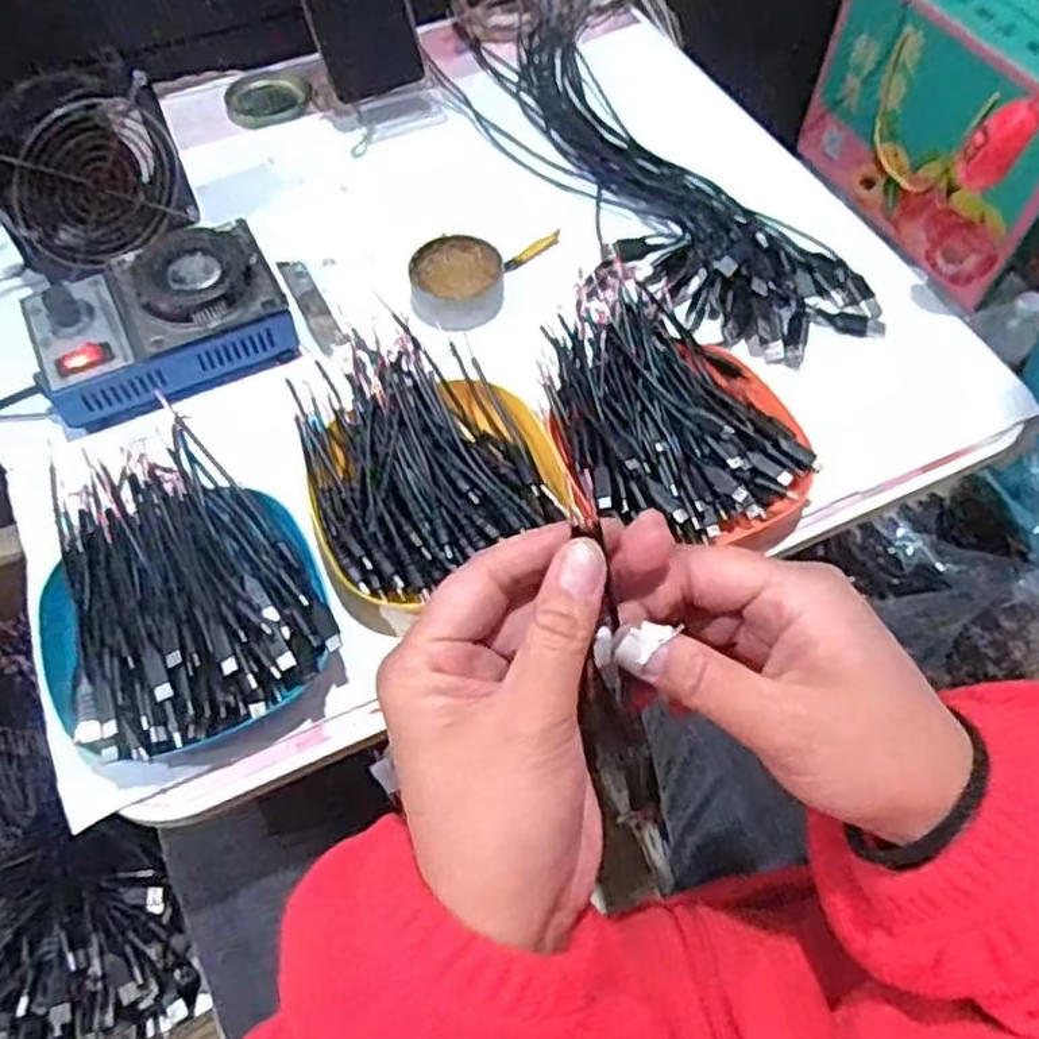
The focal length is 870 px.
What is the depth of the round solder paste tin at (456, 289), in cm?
59.1
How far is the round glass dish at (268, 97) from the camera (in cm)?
72.5
